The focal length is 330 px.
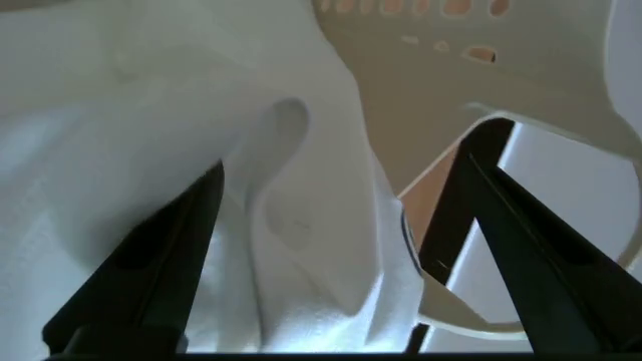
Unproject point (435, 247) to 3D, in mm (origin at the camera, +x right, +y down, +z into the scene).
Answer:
(263, 149, 743)

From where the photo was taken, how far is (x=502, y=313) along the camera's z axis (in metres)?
0.614

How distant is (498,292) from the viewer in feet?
2.051

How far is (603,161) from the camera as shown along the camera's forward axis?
0.495 m

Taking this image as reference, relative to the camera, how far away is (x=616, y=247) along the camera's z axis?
1.576 feet

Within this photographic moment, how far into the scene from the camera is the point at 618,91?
1.575 ft

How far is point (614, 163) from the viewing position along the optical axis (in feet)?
1.592

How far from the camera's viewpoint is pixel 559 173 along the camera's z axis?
21.49 inches

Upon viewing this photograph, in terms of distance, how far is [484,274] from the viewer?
2.139 feet

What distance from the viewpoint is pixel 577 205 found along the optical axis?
1.715 ft
